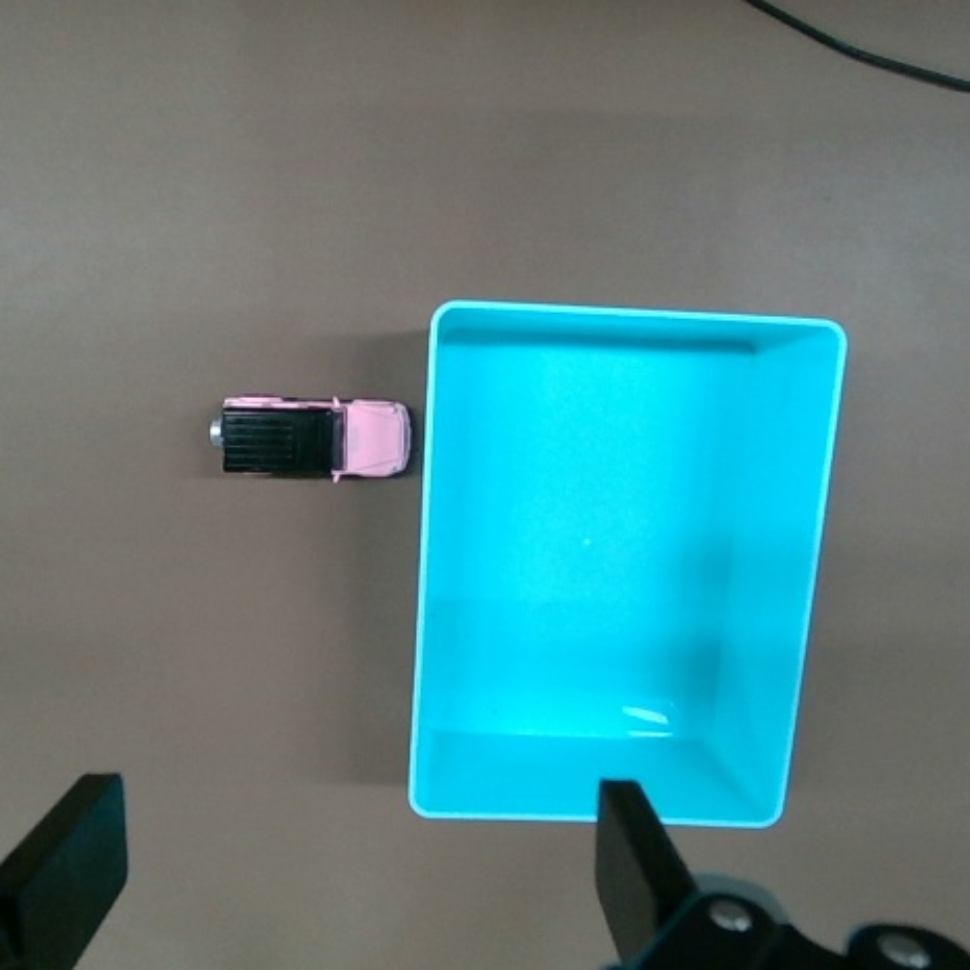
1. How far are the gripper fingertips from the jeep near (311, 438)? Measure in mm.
364
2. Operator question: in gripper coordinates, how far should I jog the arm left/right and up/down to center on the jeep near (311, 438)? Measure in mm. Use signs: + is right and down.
(-55, -60)
